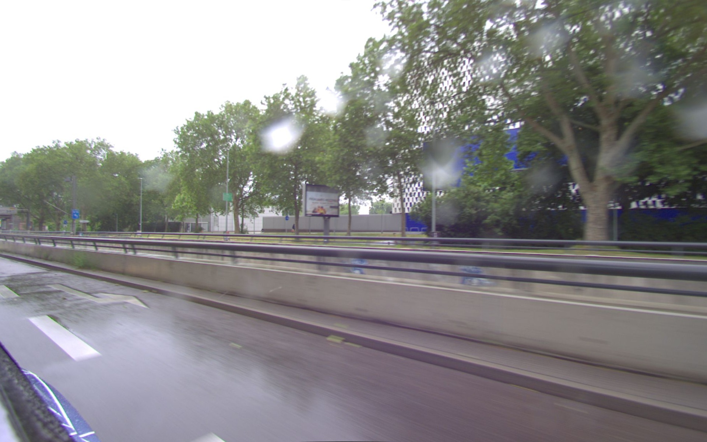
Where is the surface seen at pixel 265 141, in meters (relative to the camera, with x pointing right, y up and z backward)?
(-8.18, 7.47, -36.28)

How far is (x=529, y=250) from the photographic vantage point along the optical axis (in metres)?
11.0

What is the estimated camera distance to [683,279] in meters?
8.87

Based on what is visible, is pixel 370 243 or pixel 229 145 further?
pixel 229 145

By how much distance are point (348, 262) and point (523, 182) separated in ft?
78.2

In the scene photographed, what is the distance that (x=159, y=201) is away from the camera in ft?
262

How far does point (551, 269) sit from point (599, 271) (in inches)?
45.2

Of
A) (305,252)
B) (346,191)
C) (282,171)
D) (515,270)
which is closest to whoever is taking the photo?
(515,270)

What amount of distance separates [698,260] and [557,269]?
2.96 meters

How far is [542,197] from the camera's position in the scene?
30.2m

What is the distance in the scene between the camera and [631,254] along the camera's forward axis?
31.3ft

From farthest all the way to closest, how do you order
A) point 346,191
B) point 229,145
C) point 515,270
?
point 229,145 > point 346,191 > point 515,270

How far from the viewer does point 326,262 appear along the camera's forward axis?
16.1 meters

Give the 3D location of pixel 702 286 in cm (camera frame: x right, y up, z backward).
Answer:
(839, -152, -870)

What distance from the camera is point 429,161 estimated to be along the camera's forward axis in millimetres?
30174

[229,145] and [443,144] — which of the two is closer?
[443,144]

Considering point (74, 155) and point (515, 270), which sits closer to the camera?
point (515, 270)

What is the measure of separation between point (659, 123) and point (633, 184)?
7060 mm

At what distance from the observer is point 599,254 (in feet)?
32.5

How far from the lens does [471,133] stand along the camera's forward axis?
27791 mm

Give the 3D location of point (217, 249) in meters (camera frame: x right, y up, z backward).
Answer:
(-7.61, -1.70, -21.42)

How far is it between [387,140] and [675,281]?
2016cm

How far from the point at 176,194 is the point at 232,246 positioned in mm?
50791
